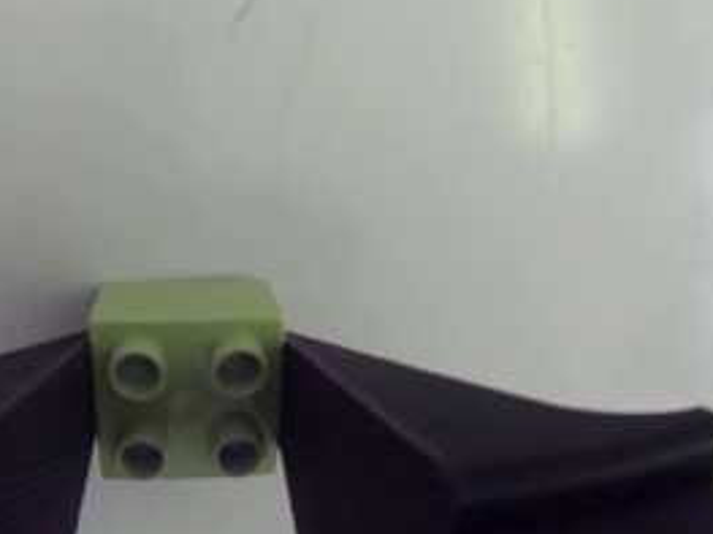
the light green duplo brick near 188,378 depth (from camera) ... 0.093m.
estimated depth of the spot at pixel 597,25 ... 0.131m.
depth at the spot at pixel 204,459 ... 0.099m.
